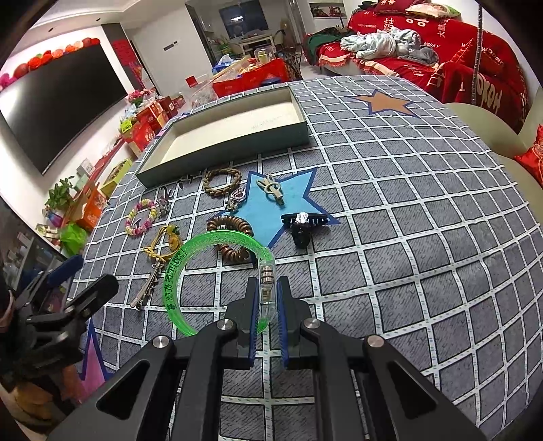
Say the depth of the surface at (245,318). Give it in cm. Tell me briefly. The surface at (245,318) sits 8.4 centimetres from the camera.
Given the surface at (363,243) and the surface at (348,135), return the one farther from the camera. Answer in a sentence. Comparing how far the surface at (363,243) and the surface at (348,135) are from the camera, the farther is the surface at (348,135).
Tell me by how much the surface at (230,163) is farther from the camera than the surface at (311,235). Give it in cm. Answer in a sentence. Relative to the surface at (311,235), the surface at (230,163) is further back by 10.6 centimetres.
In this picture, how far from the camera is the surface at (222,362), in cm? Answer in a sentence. From the lens, the surface at (222,362) is about 6.4 centimetres away.
